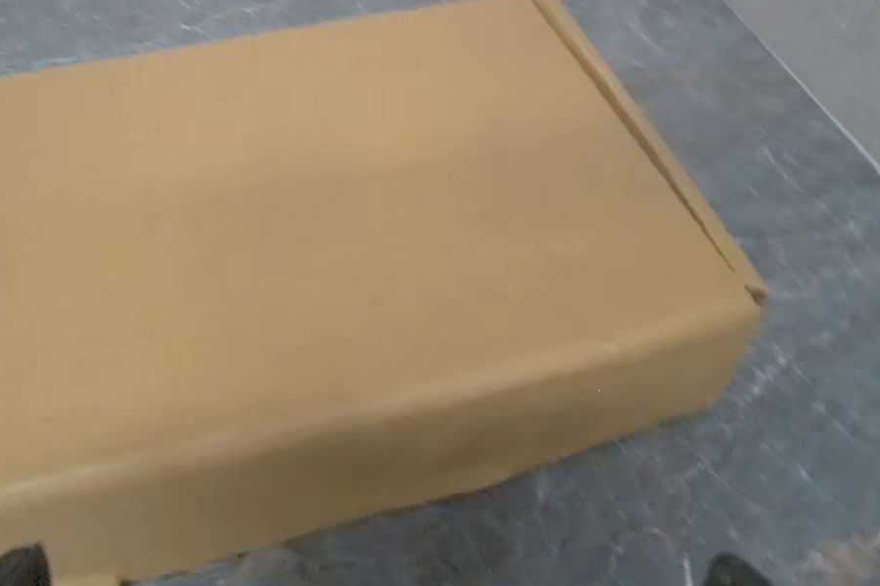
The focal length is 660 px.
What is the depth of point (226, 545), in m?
0.19
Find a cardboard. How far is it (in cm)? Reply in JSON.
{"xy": [175, 308], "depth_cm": 18.3}
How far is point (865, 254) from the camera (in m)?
0.26
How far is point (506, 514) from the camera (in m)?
0.20
